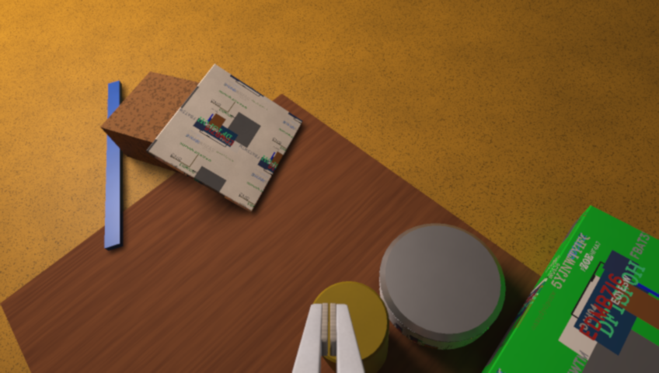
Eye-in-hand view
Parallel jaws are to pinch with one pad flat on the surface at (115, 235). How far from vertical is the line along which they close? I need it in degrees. 2°
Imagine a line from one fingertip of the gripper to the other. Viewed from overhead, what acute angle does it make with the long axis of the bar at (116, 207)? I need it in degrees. 72°
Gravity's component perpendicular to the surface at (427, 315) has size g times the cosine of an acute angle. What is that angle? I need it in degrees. 0°
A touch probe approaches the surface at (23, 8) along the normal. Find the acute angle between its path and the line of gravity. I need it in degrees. 0°
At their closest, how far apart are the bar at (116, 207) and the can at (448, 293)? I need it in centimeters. 23.1 centimetres
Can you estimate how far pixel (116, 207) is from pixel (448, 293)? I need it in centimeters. 30.6 centimetres
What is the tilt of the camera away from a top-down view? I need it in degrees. 33°
